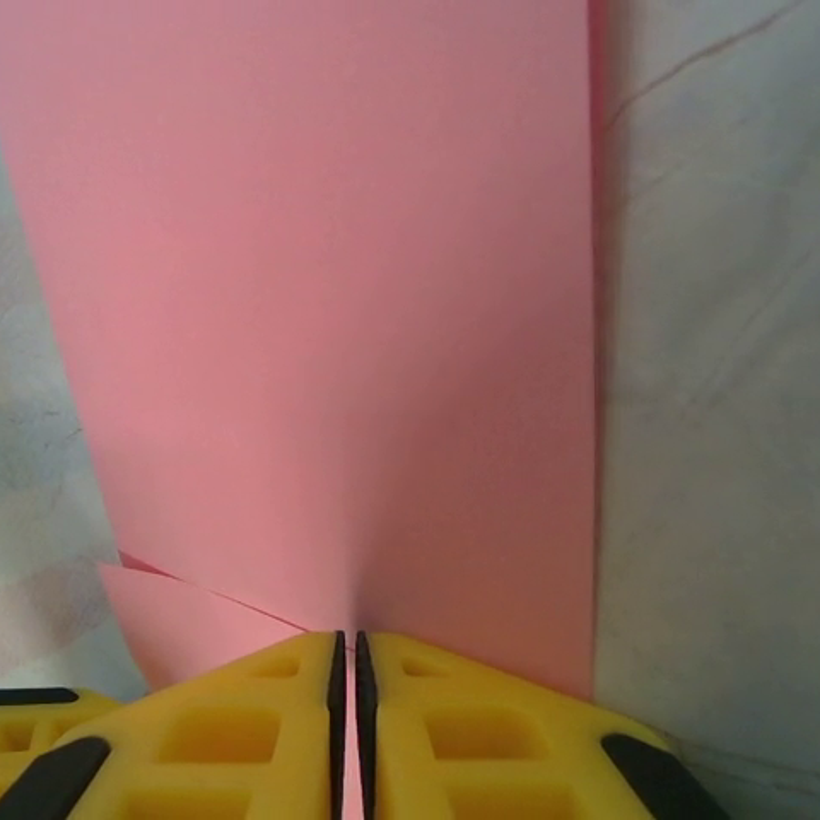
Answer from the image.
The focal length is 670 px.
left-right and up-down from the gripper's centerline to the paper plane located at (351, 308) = left: 0.001 m, up: 0.050 m
